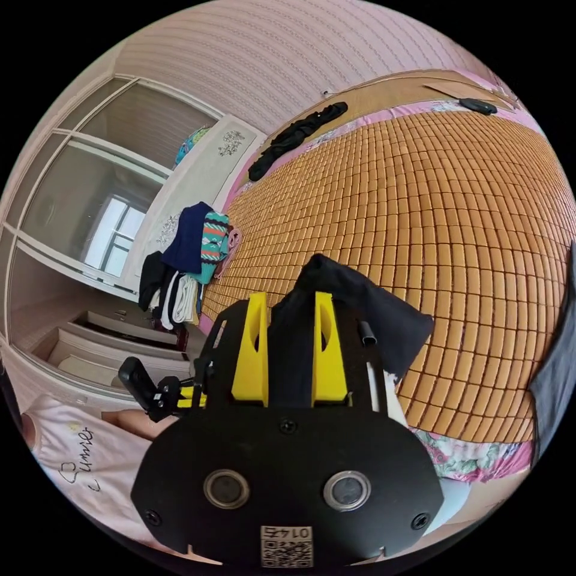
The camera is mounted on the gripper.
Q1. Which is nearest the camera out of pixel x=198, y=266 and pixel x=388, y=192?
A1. pixel x=388, y=192

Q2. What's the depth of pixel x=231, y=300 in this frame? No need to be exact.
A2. 583 mm

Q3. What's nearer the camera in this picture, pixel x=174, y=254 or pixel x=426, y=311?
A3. pixel x=426, y=311

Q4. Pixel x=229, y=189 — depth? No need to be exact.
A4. 1147 mm

